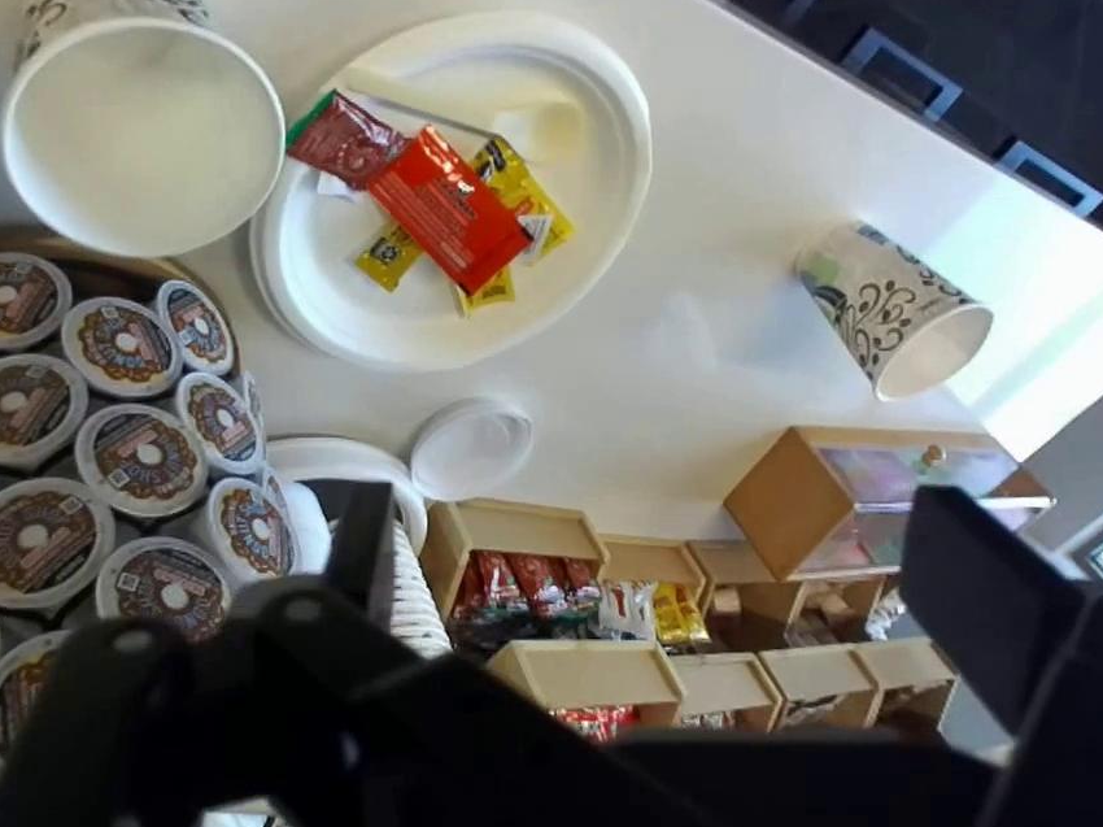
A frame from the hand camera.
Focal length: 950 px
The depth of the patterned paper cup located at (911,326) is 59.0 cm.
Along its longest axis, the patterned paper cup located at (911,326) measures 12.1 cm.
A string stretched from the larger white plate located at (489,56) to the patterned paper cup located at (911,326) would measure 32.1 cm.
